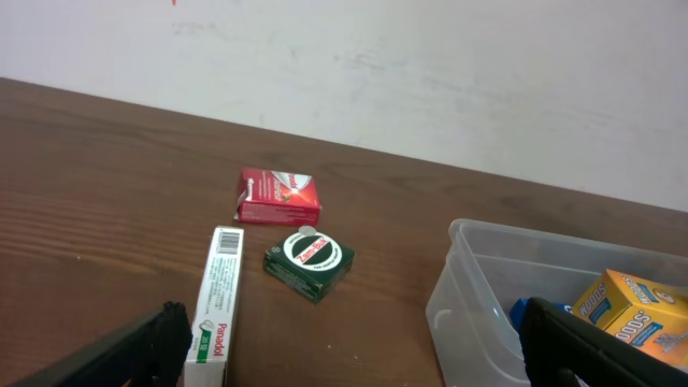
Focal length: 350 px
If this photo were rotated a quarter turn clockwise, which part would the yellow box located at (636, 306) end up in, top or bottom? Bottom
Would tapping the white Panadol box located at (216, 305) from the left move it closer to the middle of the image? Yes
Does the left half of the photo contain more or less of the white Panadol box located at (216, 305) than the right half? More
